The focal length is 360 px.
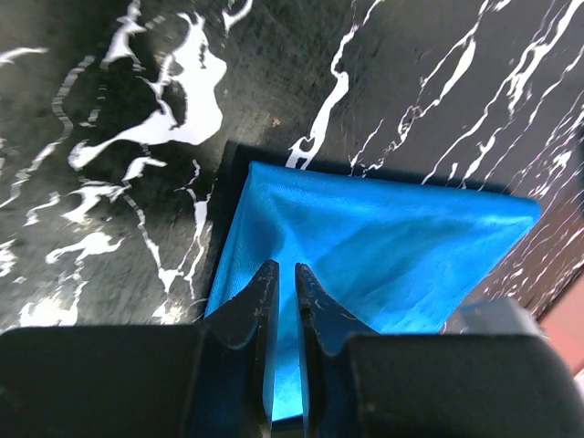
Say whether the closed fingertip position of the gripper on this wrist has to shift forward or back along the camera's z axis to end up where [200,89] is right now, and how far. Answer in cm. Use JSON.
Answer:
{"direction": "back", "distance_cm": 3.4}

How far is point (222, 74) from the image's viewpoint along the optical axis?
0.116m

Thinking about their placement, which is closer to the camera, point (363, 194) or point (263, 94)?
point (263, 94)

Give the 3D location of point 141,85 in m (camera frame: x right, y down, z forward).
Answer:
(-0.046, -0.041, 0.106)

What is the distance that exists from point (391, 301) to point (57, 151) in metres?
0.226

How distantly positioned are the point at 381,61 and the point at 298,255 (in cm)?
9.6

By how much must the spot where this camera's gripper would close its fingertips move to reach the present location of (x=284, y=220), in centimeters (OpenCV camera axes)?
(-0.2, -2.0, 1.2)

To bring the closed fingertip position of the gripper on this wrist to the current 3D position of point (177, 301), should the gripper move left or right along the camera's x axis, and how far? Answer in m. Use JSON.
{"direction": "left", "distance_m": 0.051}

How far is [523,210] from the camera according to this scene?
0.829 feet

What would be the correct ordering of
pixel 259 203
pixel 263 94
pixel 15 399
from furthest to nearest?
pixel 259 203 → pixel 263 94 → pixel 15 399

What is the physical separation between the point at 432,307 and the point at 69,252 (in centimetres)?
26.9

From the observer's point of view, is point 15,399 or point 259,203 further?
point 259,203

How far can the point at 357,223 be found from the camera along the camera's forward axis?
18.8cm

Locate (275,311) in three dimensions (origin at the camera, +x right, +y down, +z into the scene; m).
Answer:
(-0.005, 0.022, 0.089)

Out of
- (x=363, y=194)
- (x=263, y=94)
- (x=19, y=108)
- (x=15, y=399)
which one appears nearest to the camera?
(x=15, y=399)

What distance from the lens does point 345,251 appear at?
20.0 cm

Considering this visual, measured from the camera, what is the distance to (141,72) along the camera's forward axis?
0.104 metres

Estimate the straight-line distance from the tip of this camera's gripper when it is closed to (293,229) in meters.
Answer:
0.025

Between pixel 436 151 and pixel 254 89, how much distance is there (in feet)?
0.385

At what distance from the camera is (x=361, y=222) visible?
7.43 inches

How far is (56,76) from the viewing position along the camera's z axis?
9.5 centimetres

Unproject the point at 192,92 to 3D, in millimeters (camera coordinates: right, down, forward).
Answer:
(-32, -42, 115)

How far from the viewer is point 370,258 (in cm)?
21.5

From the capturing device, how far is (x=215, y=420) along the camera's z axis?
3.5cm

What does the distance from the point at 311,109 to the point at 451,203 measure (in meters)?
0.119

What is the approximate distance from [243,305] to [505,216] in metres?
0.216

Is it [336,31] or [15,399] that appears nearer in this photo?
[15,399]
